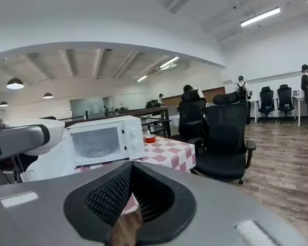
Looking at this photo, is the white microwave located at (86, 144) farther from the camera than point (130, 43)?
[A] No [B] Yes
[A] No
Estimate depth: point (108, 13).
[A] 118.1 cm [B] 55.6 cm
[A] 118.1 cm
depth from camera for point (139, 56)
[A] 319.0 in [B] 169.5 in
[B] 169.5 in
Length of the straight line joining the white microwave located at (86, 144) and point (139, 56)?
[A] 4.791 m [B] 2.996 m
[A] 4.791 m
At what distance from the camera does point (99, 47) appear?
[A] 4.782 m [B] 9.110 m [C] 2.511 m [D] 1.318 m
[D] 1.318 m
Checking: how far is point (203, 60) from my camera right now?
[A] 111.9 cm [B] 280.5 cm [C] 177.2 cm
[B] 280.5 cm
